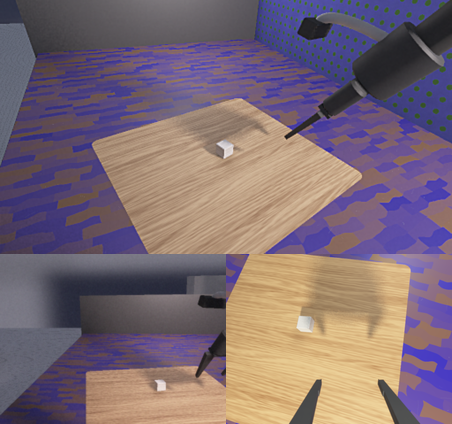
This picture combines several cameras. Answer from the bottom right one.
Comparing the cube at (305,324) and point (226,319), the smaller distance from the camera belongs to the cube at (305,324).
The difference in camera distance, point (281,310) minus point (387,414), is 6.3cm.
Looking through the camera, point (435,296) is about 23.3cm away.
